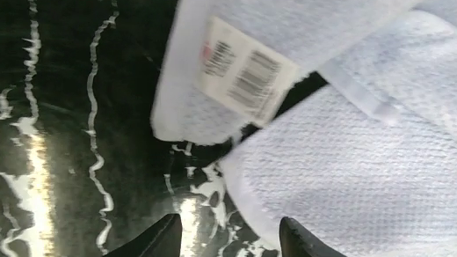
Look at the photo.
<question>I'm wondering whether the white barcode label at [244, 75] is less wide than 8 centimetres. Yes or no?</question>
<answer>Yes</answer>
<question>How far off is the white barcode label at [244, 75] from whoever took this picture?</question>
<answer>14 centimetres</answer>
